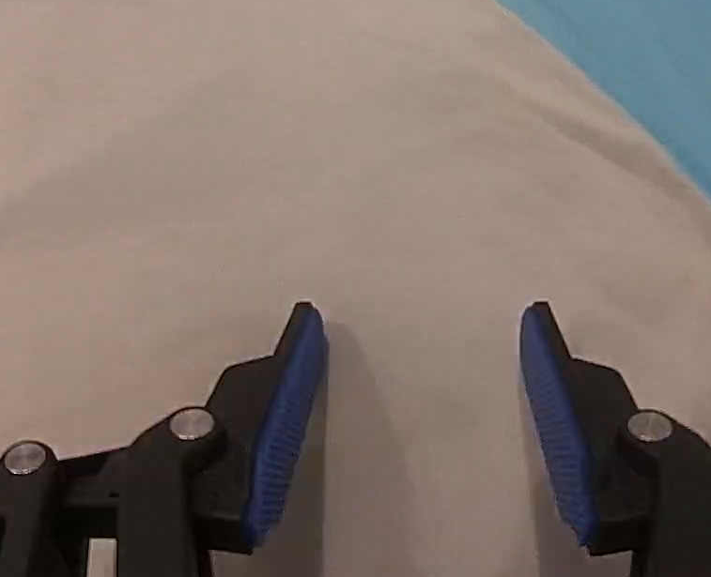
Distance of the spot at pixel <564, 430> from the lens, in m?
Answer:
Around 0.087 m
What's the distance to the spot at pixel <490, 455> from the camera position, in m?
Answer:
Around 0.129 m
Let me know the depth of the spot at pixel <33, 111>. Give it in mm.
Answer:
Around 134 mm
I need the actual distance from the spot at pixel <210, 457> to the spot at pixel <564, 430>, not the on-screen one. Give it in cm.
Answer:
Around 5.4 cm
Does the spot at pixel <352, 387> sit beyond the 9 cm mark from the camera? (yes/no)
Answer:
Yes
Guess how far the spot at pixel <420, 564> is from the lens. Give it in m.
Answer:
Around 0.119 m
